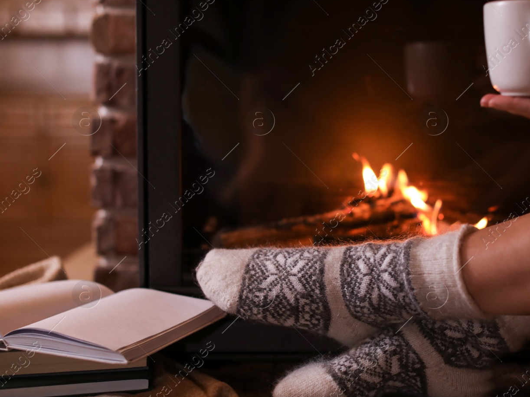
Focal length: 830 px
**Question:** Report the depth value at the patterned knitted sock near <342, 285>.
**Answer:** Depth: 0.782 m.

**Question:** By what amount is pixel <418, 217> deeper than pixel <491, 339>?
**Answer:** I'd say 0.192 m.

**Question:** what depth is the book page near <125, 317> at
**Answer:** 0.810 m, roughly.

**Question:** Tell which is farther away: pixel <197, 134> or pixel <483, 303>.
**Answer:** Pixel <197, 134> sits farther back.

